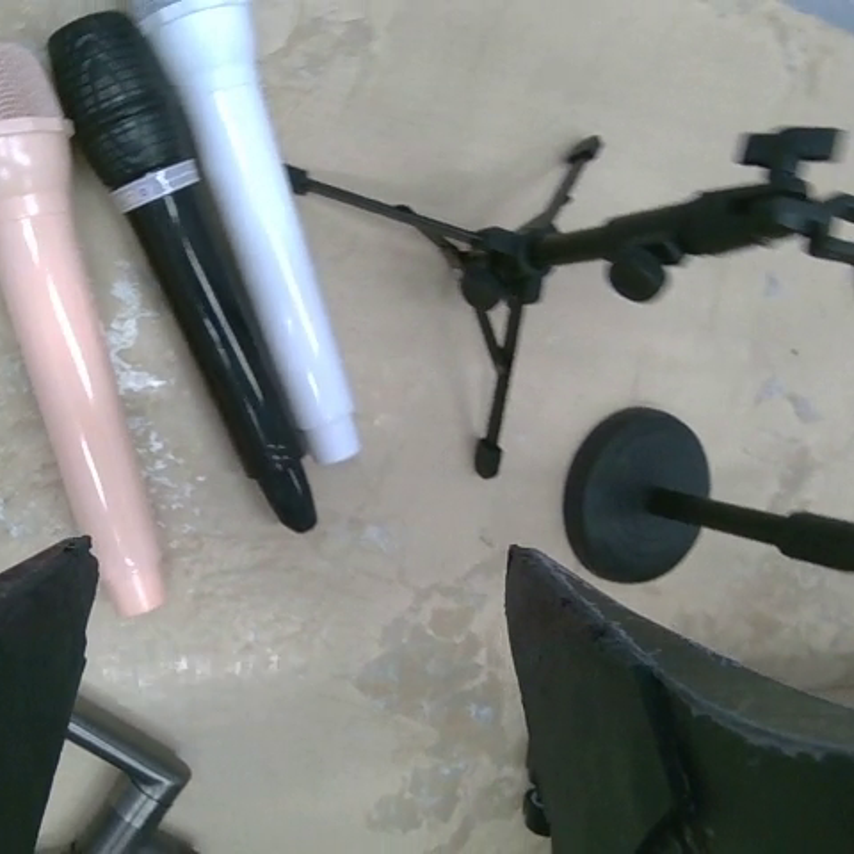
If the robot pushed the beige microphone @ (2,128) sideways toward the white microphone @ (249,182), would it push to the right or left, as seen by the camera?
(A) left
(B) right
B
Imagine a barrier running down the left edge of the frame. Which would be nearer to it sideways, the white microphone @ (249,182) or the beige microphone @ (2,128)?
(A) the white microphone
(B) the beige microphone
B
